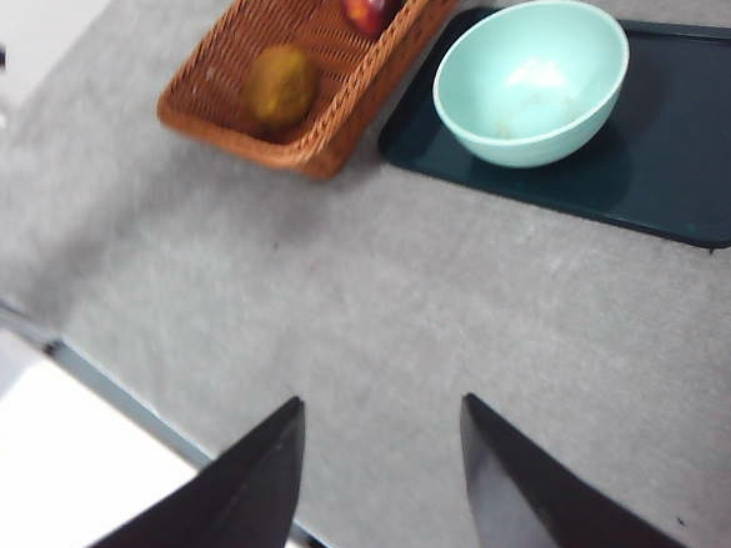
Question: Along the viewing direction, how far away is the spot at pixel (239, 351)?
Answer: 415 mm

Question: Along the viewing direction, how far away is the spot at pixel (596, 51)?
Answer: 369 mm

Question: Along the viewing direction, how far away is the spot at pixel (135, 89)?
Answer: 638 mm

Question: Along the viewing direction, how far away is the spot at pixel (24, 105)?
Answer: 722 mm

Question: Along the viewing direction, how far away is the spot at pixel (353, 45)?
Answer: 519 mm

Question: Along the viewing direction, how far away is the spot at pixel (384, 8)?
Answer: 461 mm

